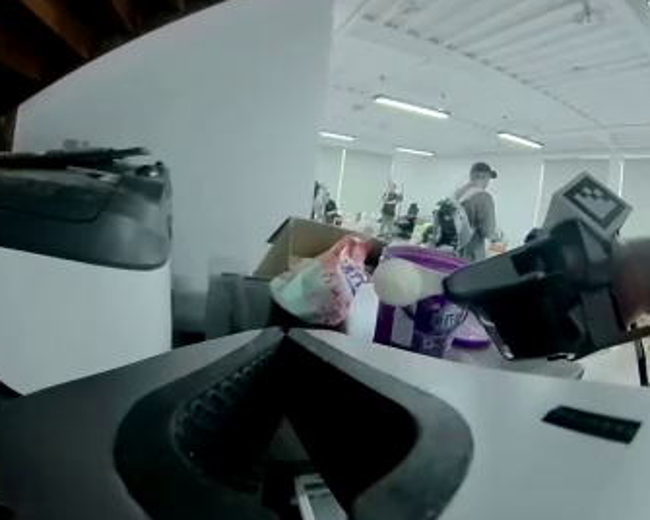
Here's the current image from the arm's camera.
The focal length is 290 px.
Operator: Could you estimate how far the white wall located at 227,121 is from the camera, in centimetres? Answer in a sentence.
Robot: In camera coordinates, the white wall located at 227,121 has a depth of 137 cm.
Operator: Work out how far the spot at 202,57 is from the camera's viewpoint. Report lengths in centimetres. Answer in a sentence.
Robot: From the viewpoint of this photo, the spot at 202,57 is 119 cm away.
Operator: From where the camera sits, does the spot at 416,340 lie nearer than the spot at 195,377? True or false?
Robot: False.
Operator: Based on this photo, what's the distance between the white wall located at 227,121 and the spot at 239,245, in centimetres? Answer in a sentence.
Robot: The distance from the white wall located at 227,121 to the spot at 239,245 is 71 cm.
